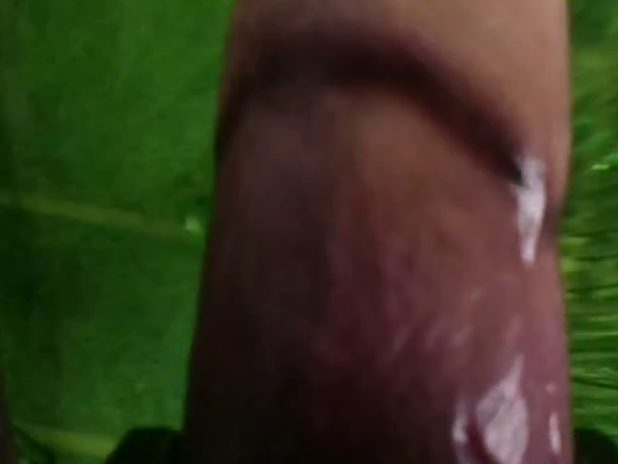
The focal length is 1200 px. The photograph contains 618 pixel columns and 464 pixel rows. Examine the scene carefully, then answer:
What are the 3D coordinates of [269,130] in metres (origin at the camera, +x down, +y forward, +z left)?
(-0.009, 0.102, 0.003)

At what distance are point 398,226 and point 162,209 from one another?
9.9 cm

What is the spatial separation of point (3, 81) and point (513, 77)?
0.11 m

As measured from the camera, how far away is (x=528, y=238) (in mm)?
99

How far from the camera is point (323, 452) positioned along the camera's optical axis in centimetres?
9.2

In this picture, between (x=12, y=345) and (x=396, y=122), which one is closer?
(x=396, y=122)

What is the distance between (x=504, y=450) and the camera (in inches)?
3.63

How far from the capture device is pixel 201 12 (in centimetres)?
18.4

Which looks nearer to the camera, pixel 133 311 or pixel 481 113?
pixel 481 113

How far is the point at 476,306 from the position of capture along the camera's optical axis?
0.312 feet

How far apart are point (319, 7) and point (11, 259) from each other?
0.11m

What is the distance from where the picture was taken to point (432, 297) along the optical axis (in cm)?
9.5

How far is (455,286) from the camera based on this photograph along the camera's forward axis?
0.10 meters

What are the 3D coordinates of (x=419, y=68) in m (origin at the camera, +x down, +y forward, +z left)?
(-0.013, 0.099, -0.009)

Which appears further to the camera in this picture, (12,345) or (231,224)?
(12,345)

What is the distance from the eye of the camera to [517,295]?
9.7 centimetres

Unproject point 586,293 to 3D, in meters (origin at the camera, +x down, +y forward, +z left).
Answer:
(0.010, 0.191, -0.044)

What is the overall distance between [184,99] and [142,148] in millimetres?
10

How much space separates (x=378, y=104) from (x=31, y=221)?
0.11 m

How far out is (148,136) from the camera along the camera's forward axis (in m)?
0.19
